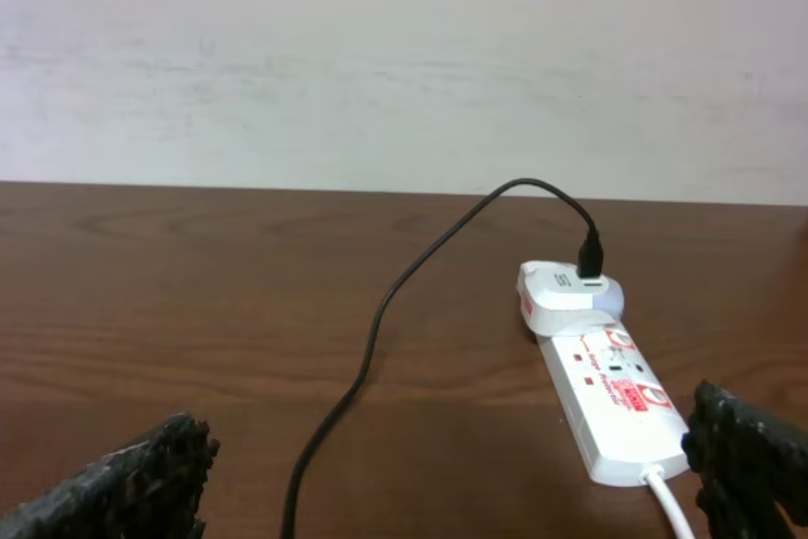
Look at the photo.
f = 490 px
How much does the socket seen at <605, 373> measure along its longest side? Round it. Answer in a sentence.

Tip to tip, the socket seen at <605, 373> measures about 17 centimeters.

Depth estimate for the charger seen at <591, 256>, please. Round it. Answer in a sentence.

The charger seen at <591, 256> has a depth from the camera of 35 centimeters.

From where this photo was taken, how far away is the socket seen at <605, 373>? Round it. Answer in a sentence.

The distance between the lens and the socket seen at <605, 373> is 31 centimeters.

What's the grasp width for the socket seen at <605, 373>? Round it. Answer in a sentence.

The breadth of the socket seen at <605, 373> is about 6 centimeters.

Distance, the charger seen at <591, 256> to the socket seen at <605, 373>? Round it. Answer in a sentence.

The actual distance between the charger seen at <591, 256> and the socket seen at <605, 373> is close to 8 centimeters.

